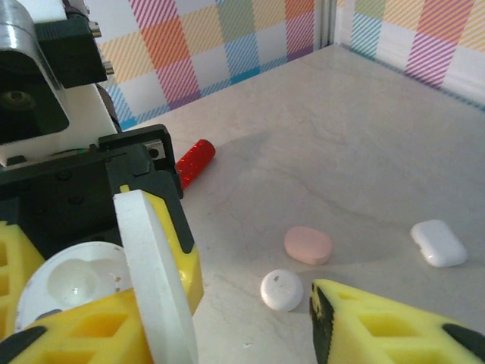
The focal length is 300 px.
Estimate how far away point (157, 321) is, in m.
0.066
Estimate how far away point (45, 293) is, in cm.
9.4
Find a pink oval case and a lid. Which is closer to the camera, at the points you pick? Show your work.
Pink oval case: pixel (308, 244), depth ≈ 37.2 cm
Lid: pixel (155, 281), depth ≈ 7.0 cm
Depths: 7.0 < 37.2
Closer to the camera: lid
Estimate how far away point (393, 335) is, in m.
0.070
